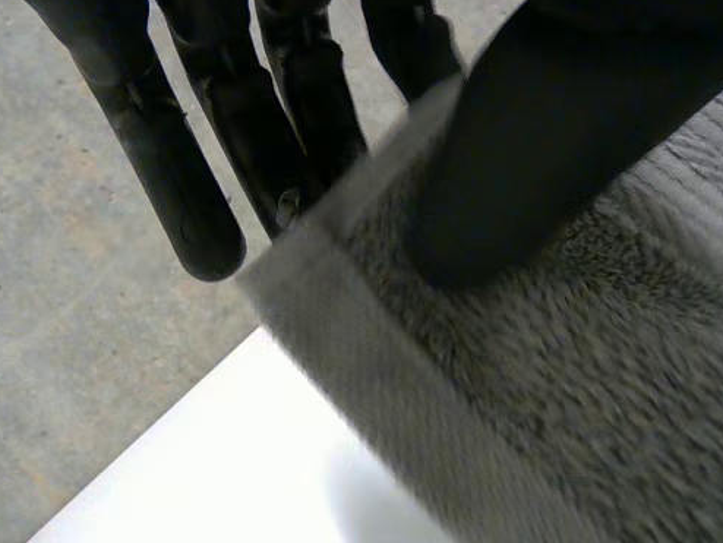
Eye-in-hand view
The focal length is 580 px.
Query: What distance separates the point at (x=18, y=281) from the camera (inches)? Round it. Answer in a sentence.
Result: That's 18 inches.
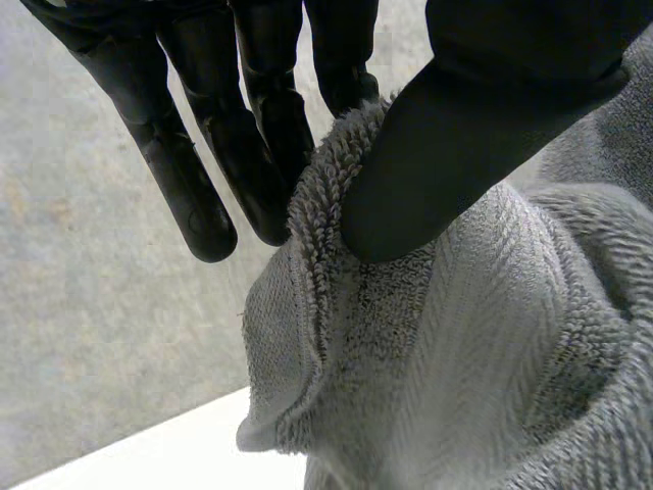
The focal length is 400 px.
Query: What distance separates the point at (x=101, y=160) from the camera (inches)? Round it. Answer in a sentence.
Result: That's 26 inches.
